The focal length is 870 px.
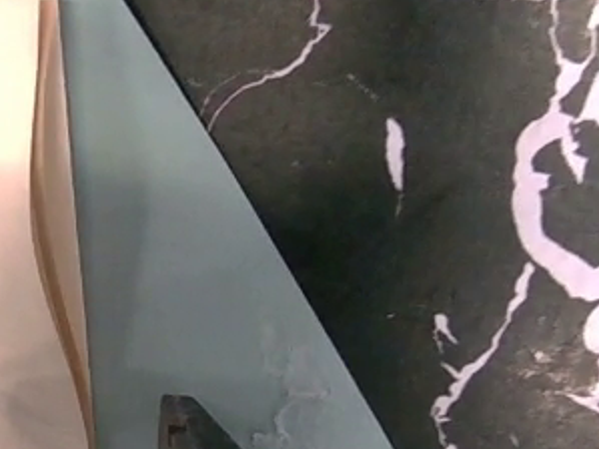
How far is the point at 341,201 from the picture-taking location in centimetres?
13.8

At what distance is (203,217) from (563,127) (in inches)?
2.09

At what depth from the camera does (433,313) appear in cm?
14.1

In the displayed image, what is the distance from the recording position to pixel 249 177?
0.457 feet

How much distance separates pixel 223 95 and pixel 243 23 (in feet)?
0.036

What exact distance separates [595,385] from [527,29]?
0.053 meters

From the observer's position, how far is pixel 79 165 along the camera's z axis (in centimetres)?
14.2

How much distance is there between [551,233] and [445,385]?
2.8 centimetres

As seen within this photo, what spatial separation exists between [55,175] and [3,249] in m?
0.016

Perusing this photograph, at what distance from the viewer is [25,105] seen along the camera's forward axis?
0.452ft

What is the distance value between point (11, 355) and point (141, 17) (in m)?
0.062

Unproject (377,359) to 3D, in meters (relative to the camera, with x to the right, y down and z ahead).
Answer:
(0.012, 0.022, 0.143)

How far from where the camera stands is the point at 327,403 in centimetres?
14.6

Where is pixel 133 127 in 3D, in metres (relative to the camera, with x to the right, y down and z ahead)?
(-0.027, -0.016, 0.139)

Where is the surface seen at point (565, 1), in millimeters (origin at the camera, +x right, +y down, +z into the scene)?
(34, -29, 129)

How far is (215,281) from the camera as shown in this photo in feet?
0.470

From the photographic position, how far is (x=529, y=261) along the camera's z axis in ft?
0.450

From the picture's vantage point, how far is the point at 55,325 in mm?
145
